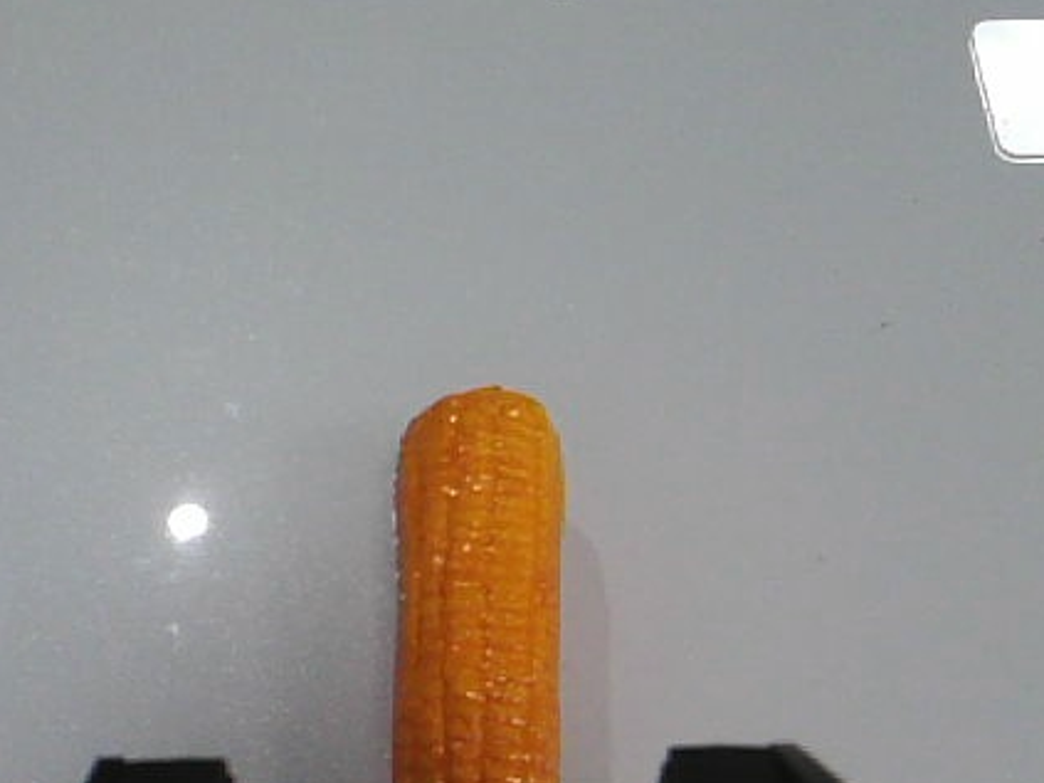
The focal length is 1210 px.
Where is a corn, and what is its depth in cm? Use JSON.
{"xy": [480, 490], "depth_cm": 29.6}
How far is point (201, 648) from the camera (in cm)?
32.6
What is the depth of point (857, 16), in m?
0.442
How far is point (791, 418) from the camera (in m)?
0.356
